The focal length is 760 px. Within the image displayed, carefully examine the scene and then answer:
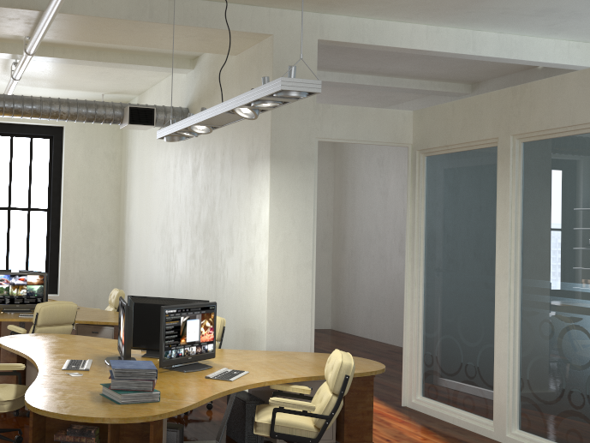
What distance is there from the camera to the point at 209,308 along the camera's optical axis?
6.79 meters

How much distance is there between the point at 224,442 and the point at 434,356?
294cm

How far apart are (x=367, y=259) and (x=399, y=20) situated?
7.02 m

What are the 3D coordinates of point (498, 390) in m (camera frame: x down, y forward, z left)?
(1.62, 7.98, -1.90)

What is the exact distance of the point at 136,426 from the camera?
508 centimetres

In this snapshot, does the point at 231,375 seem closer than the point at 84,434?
No

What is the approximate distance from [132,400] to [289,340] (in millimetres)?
3727

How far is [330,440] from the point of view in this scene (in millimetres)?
7071

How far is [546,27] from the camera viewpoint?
971 centimetres

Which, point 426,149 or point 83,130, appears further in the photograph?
point 83,130

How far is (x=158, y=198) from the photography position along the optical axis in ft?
40.4

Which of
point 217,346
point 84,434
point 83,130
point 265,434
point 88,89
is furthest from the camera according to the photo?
point 83,130

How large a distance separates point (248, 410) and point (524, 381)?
8.73 feet

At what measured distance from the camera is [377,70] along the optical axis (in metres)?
11.9

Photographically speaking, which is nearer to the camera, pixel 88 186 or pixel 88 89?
pixel 88 89

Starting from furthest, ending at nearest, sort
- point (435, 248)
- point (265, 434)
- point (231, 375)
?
1. point (435, 248)
2. point (231, 375)
3. point (265, 434)

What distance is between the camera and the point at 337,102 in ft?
47.8

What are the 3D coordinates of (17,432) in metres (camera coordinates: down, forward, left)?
(1.97, 6.72, 2.54)

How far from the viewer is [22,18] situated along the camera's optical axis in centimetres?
761

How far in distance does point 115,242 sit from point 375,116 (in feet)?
23.7

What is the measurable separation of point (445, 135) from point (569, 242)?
1.95 m

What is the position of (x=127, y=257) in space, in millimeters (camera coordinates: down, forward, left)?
(686, 14047, 3120)

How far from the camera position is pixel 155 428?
16.0 feet
